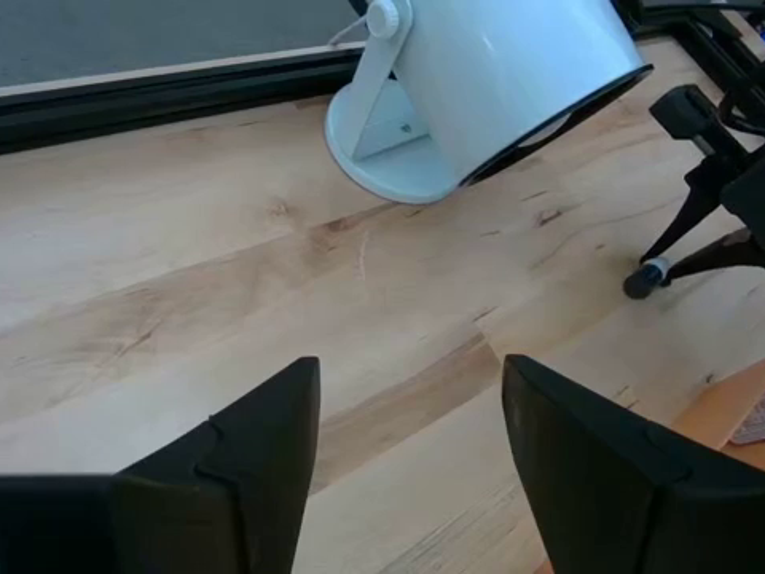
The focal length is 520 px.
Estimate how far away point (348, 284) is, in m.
0.299
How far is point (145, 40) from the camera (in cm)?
31.1
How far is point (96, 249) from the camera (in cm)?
25.9
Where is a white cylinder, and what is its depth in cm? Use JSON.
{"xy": [494, 80], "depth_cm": 23.1}
